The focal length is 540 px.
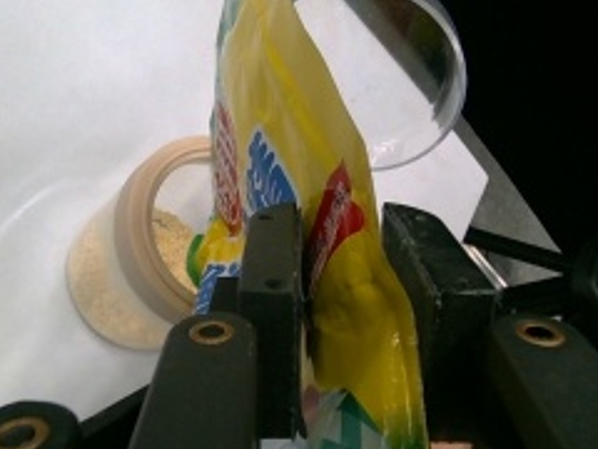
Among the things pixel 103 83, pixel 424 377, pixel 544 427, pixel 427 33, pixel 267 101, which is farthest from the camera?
pixel 103 83

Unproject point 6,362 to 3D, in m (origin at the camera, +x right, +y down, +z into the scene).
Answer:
(-0.133, 0.063, 0.239)

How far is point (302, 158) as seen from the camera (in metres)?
0.109

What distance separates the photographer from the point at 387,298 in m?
0.084

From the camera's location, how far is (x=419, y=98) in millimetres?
208

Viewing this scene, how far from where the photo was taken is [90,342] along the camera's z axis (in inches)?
10.35

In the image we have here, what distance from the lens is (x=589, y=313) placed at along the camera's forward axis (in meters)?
0.392

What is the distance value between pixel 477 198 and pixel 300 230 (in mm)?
411

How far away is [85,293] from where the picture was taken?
25.8 centimetres

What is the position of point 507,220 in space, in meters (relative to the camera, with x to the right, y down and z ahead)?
(0.607, -0.010, 1.592)

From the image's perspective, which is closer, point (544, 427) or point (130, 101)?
point (544, 427)

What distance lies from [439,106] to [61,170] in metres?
0.191

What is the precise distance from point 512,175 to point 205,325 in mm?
1523

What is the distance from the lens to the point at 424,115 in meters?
0.209

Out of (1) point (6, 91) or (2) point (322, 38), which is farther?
(1) point (6, 91)

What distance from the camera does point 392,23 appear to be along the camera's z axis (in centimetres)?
19.6

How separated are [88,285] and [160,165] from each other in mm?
87
